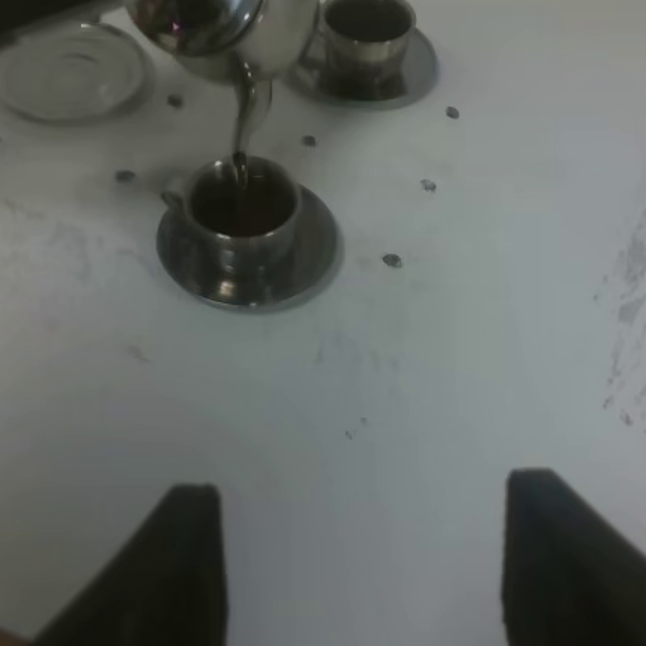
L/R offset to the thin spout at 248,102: 3.6 centimetres to the left
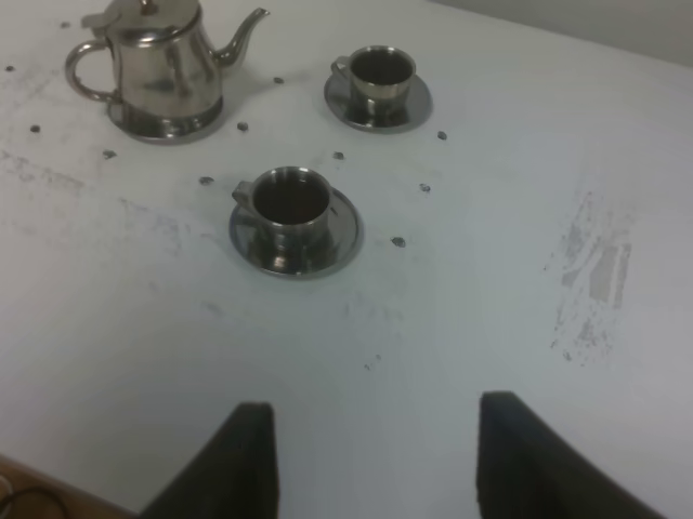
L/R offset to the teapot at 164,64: 13.9 centimetres to the left
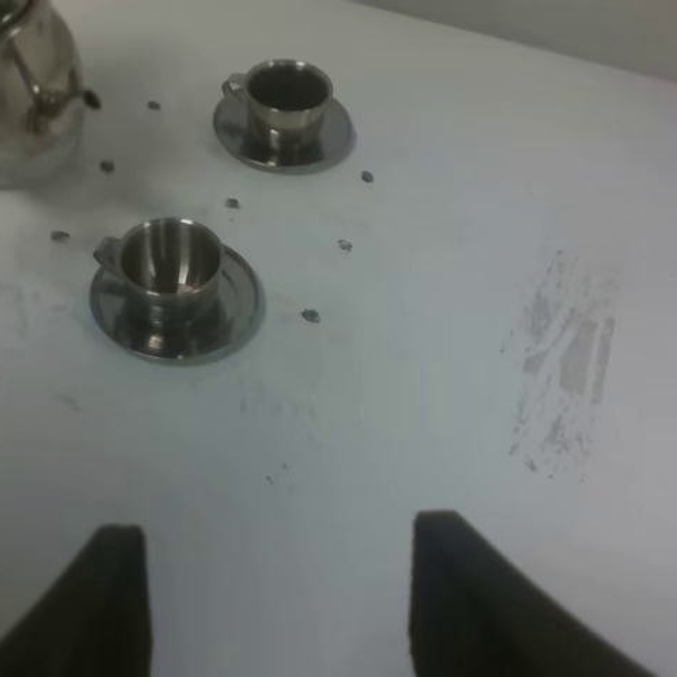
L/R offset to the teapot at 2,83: 12.9 centimetres to the left
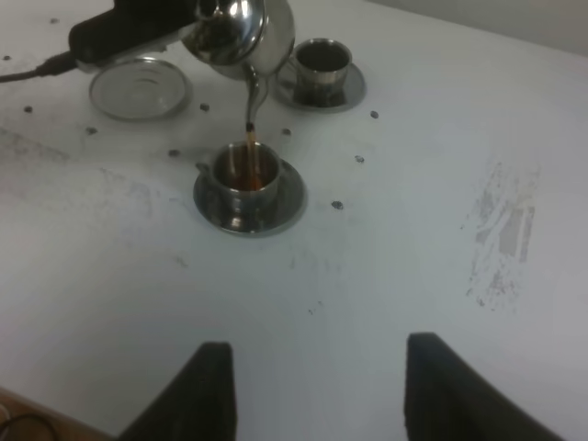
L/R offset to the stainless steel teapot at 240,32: 3.7 centimetres to the left
